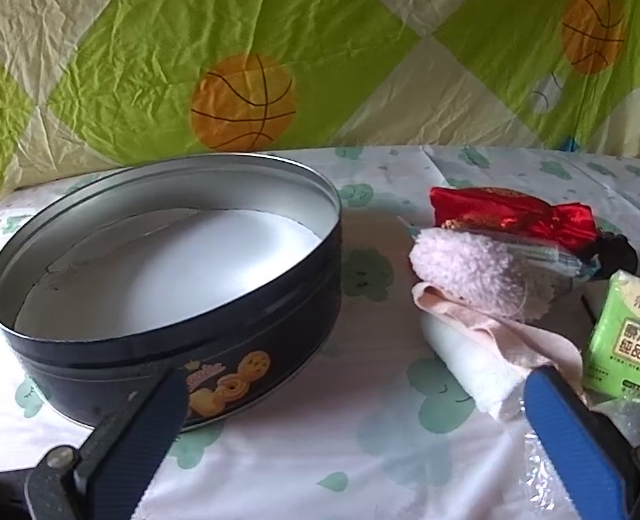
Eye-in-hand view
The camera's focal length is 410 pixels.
The camera sees pixel column 131, row 173 at a depth of 0.362 m.
Comparing pixel column 67, row 304 with pixel column 178, row 87, the nearer to the camera is pixel column 67, row 304.
Measured from the camera, the closer of pixel column 260, row 87 and pixel column 161, row 416 is pixel column 161, row 416.
